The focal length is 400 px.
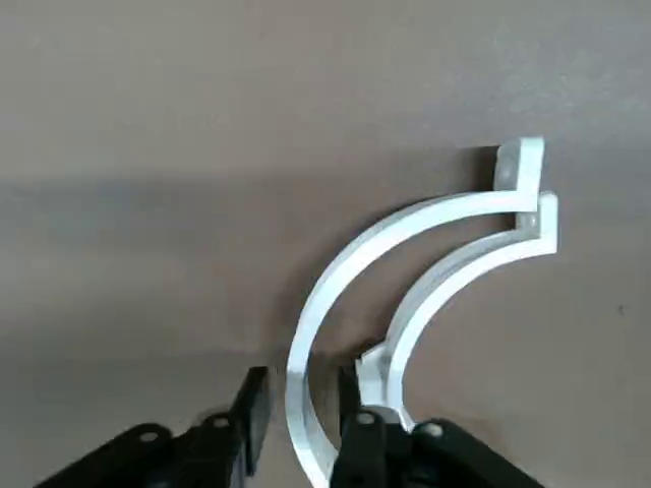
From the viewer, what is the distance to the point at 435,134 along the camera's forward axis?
15.4 cm

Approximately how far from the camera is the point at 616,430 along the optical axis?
0.179 m

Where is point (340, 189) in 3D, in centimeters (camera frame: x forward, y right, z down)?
(16.0, 0.5, -2.3)

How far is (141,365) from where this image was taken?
179 mm

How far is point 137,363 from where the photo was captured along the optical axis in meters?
0.179

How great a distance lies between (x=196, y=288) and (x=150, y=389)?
56mm

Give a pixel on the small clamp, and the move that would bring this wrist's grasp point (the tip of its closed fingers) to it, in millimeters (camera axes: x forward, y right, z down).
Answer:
(447, 273), offset (-4, 55, -44)

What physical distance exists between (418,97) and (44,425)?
0.226m

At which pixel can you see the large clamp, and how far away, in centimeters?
(326, 294), 14.6 centimeters

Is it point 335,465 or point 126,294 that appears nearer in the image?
point 335,465

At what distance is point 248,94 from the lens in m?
0.153

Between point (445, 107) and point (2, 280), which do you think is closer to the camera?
point (445, 107)

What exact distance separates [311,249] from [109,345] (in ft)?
0.338

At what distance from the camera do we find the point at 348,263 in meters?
0.144

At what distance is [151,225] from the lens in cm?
16.5

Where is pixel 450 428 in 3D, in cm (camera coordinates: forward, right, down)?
(10.1, 3.2, 4.7)

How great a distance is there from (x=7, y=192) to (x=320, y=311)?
5.56 inches

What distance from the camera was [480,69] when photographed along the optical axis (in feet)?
0.487

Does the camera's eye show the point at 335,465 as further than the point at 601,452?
No
